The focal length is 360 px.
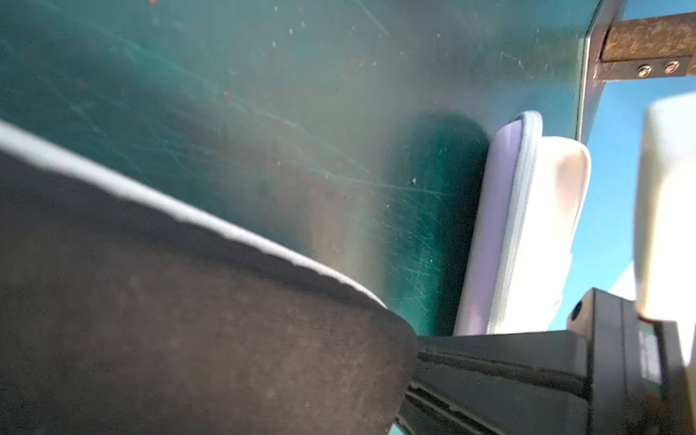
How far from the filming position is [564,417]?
3.63 inches

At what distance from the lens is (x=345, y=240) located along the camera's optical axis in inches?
5.22

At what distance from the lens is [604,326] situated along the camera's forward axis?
11.6 cm

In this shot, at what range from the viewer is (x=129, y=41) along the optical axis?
2.82 inches

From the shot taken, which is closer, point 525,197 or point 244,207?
point 244,207

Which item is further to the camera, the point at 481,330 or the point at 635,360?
the point at 481,330

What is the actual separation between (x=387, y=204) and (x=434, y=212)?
4.5cm

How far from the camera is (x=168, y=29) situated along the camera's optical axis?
77mm

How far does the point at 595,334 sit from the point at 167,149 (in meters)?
0.13

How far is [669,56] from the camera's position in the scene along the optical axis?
15.20 inches

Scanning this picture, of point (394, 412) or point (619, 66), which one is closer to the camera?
point (394, 412)

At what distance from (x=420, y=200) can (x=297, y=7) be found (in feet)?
0.32

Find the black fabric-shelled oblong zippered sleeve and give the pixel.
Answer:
(110, 354)

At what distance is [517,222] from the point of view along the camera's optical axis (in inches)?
6.98

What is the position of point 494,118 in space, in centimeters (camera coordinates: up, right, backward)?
(5.1, 8.5, -22.4)

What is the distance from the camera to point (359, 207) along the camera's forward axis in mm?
136

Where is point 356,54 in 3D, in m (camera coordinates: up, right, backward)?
(0.046, 0.002, -0.121)

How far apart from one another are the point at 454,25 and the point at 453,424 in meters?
0.15
